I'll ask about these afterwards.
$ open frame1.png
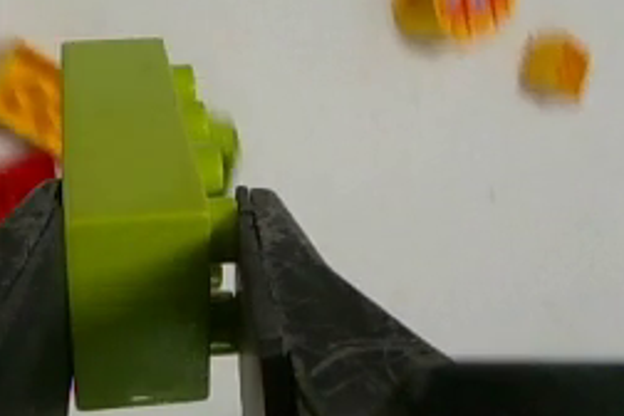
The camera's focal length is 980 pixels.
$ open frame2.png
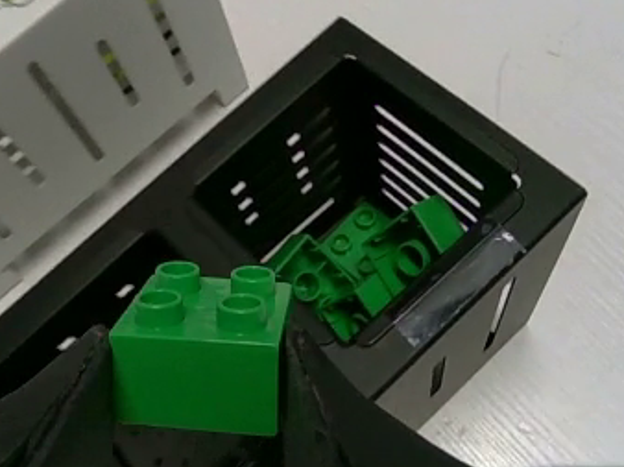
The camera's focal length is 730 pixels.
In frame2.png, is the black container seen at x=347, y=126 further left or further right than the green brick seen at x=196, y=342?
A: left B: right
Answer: B
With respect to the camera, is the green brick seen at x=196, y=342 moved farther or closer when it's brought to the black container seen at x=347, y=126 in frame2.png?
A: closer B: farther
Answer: B
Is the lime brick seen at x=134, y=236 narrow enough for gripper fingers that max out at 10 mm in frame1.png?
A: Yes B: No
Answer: B
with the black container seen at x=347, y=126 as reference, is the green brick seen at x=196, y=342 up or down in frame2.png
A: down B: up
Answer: A
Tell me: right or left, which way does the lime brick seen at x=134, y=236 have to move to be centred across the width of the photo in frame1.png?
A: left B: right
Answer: B
